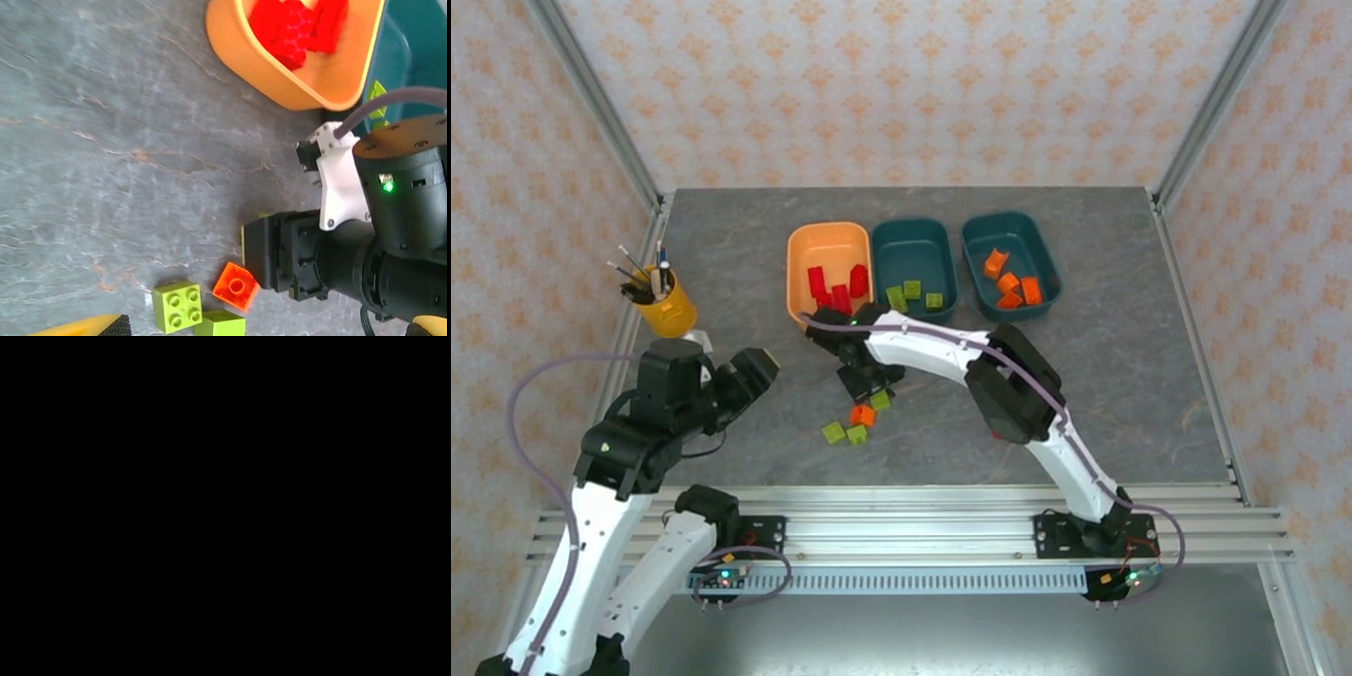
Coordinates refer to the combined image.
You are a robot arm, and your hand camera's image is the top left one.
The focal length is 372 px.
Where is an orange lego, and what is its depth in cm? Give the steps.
Pixel: (237, 286)
Endpoints: (220, 276), (254, 296)
Span in pixels = √((254 - 220)² + (296 - 276)²) = 39 px
True span ≈ 3.5 cm
Distance from the camera = focal length × true span / span in pixels = 372 × 3.5 / 39 = 33.4 cm
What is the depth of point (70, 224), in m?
0.256
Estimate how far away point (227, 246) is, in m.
0.338
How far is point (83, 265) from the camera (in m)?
0.261
